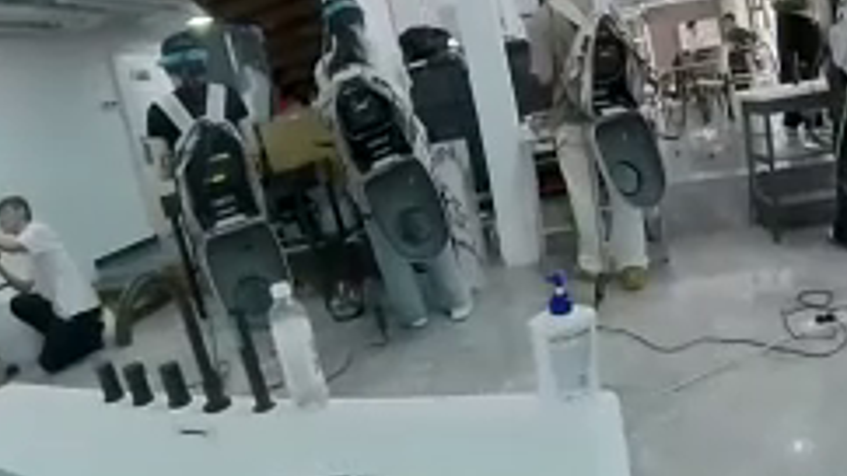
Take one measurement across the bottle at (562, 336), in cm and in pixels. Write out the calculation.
Physical size ≈ 17.0 cm
Edges: (554, 274), (571, 395)
Size in the image = √((571 - 554)² + (395 - 274)²) = 122 px
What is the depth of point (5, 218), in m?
3.096
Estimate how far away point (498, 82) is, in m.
2.826
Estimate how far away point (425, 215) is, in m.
2.185
